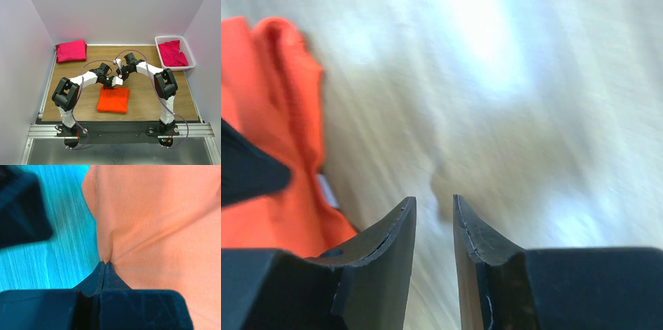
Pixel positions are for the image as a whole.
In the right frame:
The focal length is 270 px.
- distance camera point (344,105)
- That's 18.0 centimetres.
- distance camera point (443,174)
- That's 17.2 centimetres.
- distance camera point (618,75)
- That's 14.0 centimetres.
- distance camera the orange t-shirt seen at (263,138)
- That's 16.9 centimetres.
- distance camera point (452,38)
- That's 15.6 centimetres.
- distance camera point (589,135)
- That's 14.8 centimetres.
